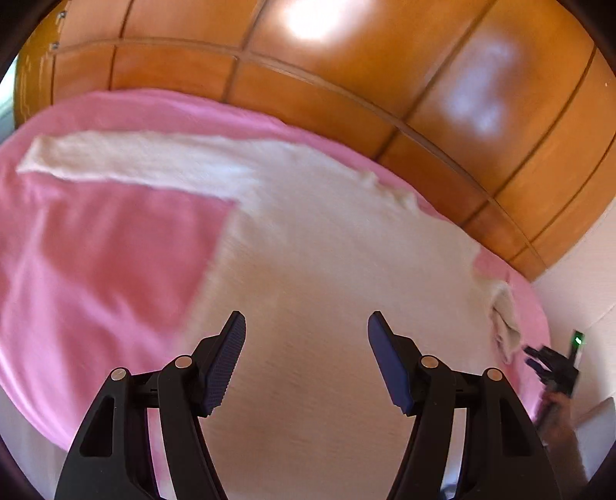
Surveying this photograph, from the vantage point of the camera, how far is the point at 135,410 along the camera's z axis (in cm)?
4.9

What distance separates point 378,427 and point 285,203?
0.898 feet

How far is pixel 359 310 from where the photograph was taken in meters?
0.24

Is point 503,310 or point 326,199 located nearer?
point 326,199

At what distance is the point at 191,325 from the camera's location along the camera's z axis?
0.16 m

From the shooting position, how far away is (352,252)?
11.25 inches

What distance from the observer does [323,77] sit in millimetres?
395

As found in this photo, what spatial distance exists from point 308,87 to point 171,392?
54.5cm

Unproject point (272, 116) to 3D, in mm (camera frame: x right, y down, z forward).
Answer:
(-80, -319, 468)

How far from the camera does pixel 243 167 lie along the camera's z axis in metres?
0.30

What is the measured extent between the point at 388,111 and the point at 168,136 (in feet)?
1.46

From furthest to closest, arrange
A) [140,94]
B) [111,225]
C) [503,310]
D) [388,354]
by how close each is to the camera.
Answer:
[503,310] → [140,94] → [111,225] → [388,354]

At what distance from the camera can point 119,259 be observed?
6.41 inches

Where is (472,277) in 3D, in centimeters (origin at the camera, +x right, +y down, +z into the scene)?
(33.2, 4.4, 39.1)

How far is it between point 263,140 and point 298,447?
39.8 centimetres

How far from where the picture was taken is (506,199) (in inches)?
20.79

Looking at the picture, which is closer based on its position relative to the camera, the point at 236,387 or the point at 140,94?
the point at 236,387
